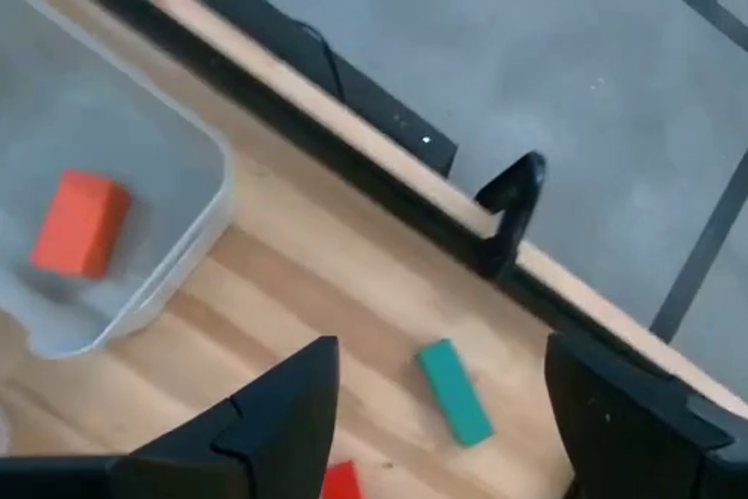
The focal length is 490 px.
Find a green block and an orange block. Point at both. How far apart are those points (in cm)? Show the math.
Green block: pixel (444, 369), depth ≈ 33.0 cm
Orange block: pixel (90, 201), depth ≈ 28.8 cm
Offset across the image ≈ 24.1 cm
Depth offset = 33.0 - 28.8 = 4.2 cm
Straight-line distance = sqrt(offset across the image^2 + depth offset^2) = sqrt(24.1^2 + 4.2^2) = 24.5 cm
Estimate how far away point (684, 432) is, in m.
0.06
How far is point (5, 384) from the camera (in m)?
0.30
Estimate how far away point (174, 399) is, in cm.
31.2
